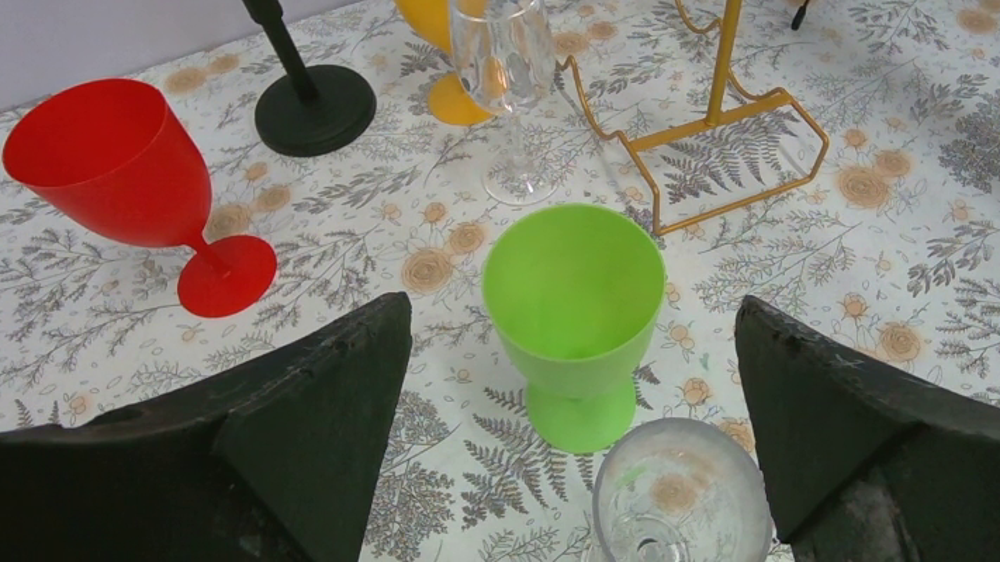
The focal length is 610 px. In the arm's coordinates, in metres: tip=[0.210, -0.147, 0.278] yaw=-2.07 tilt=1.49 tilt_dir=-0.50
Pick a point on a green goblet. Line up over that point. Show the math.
Green goblet: pixel (575, 267)
Going straight down, the gripper lands at: (582, 516)
Error right in the image ~ -0.001 m
Error up in the image ~ 0.103 m
Image right, in the arm's axes = (cos(yaw), sin(yaw)) = (cos(-2.07), sin(-2.07)) = (-0.479, -0.878)
Image up, in the arm's axes = (-sin(yaw), cos(yaw)) = (0.878, -0.479)
Move = error right * image right + error up * image up = -0.001 * (-0.479, -0.878) + 0.103 * (0.878, -0.479) = (0.091, -0.048) m
Target = tip + move = (0.210, -0.147) + (0.091, -0.048) = (0.301, -0.195) m
Distance to move = sqrt(0.091**2 + (-0.048)**2) = 0.103 m
Already lined up (within 0.02 m)? 0.103 >= 0.02, so no
